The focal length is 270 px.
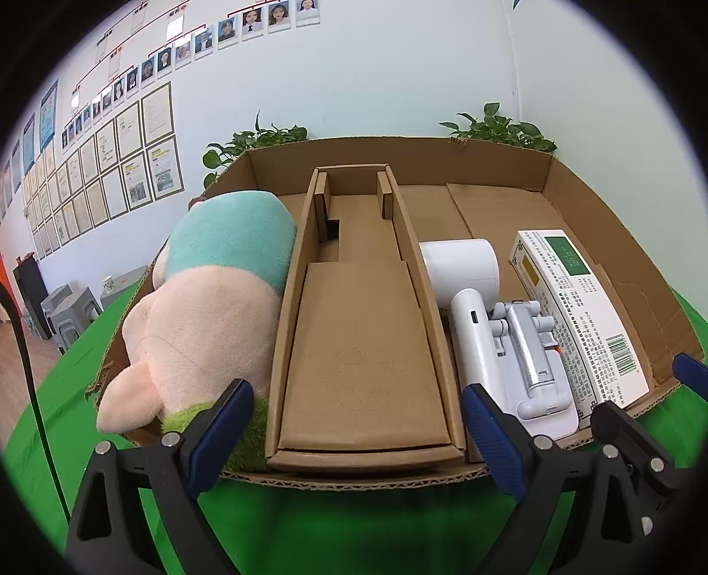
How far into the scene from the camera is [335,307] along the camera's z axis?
157 mm

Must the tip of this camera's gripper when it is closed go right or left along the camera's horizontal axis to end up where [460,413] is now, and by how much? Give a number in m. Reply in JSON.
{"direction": "right", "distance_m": 0.045}

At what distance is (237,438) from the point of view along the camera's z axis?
3.46 inches

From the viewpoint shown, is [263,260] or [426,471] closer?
[426,471]

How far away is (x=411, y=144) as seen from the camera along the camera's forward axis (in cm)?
30.9

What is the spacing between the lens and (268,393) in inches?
4.52

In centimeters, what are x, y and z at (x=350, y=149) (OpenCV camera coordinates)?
(-0.9, -20.6, 31.6)

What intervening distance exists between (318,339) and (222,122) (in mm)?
1369

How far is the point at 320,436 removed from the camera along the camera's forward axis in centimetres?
10.2

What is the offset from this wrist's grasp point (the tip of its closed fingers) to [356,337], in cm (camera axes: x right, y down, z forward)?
(0.0, -1.8, 1.0)

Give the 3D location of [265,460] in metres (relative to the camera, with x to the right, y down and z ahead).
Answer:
(-0.039, 0.066, 0.098)

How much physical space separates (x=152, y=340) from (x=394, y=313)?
128 millimetres

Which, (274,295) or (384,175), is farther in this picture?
(384,175)

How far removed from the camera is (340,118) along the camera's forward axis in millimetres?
967

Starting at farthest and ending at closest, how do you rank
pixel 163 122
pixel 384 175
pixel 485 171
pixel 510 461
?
pixel 163 122 > pixel 485 171 > pixel 384 175 > pixel 510 461

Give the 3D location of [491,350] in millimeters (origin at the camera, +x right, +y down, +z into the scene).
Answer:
(81, 27, 148)

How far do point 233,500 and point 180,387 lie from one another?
95mm

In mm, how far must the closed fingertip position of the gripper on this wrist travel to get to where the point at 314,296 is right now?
59

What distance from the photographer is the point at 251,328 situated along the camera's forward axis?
11.9cm

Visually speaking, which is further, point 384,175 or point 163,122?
point 163,122

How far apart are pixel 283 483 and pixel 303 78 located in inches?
52.38

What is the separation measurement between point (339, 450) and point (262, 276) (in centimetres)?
9.8

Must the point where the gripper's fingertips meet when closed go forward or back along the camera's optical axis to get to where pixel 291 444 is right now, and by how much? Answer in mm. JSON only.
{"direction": "back", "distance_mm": 32}

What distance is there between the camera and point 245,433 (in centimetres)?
10.0

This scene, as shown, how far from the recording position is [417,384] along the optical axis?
119mm

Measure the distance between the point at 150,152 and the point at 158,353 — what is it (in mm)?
1666

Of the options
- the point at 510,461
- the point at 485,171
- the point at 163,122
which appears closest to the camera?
the point at 510,461
